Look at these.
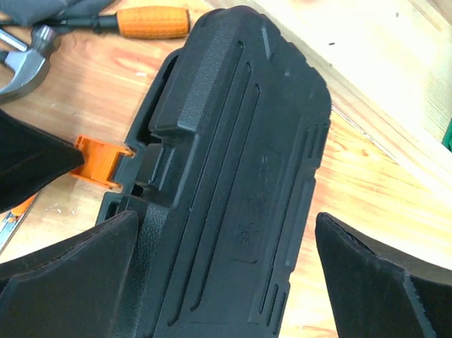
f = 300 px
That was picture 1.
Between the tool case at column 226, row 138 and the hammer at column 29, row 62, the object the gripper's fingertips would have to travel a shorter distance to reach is the tool case.
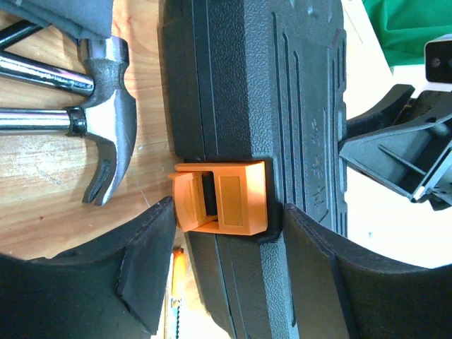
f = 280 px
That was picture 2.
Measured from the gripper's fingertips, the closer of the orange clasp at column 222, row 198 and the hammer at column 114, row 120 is the orange clasp.
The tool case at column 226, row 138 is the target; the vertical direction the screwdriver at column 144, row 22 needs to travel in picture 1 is down.
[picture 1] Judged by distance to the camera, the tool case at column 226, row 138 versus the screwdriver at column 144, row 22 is closer.
